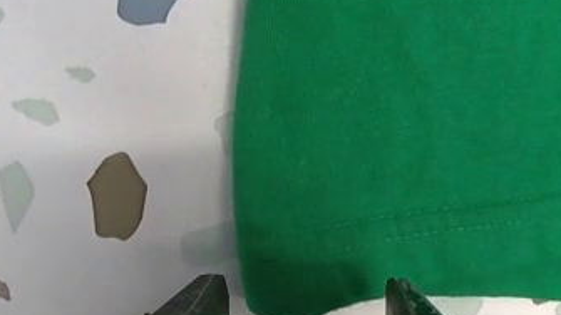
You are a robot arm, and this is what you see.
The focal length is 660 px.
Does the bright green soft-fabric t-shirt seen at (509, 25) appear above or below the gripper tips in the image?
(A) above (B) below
A
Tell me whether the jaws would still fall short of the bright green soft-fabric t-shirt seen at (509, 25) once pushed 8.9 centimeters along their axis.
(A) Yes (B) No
B
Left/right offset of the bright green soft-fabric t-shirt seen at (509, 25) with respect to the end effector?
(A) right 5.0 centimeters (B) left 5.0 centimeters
A
